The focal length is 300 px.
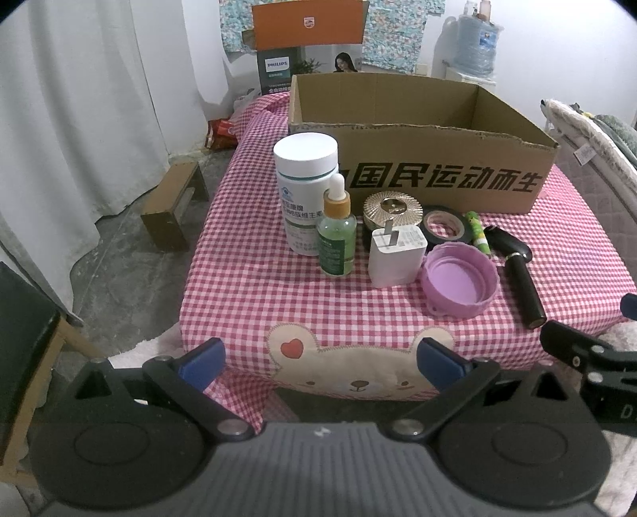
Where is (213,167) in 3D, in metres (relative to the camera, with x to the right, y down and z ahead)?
(-0.511, -0.495, 1.306)

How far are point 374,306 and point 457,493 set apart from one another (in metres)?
0.213

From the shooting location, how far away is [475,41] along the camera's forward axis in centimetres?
116.6

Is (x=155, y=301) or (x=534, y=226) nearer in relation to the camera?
(x=534, y=226)

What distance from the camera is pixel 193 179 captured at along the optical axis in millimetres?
1038

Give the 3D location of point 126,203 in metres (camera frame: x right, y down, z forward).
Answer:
(-0.892, -0.306, 1.132)

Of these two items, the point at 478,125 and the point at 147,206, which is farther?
the point at 147,206

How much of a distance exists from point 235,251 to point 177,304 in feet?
2.044

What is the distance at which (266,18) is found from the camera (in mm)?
827

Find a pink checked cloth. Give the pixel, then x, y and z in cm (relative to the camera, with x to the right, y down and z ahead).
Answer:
[279, 302], at (-3.5, 2.8, 25.3)

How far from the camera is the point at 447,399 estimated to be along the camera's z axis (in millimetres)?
68

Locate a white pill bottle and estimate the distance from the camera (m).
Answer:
(305, 187), 0.226 m

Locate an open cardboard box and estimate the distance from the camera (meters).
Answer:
(438, 175), 0.282 meters

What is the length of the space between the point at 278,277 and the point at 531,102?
2404 mm

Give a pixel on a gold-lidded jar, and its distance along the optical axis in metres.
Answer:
[392,209], 0.264 metres

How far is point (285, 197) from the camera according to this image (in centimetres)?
24.2

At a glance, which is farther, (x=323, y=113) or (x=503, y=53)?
(x=503, y=53)

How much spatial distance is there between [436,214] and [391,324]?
14.7 centimetres

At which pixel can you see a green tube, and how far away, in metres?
(478, 231), 0.287 metres

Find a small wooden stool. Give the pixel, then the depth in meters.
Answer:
(175,203), 0.870 meters

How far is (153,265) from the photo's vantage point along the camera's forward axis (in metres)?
0.909

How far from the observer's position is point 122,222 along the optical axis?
1069mm

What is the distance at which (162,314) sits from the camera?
783 millimetres
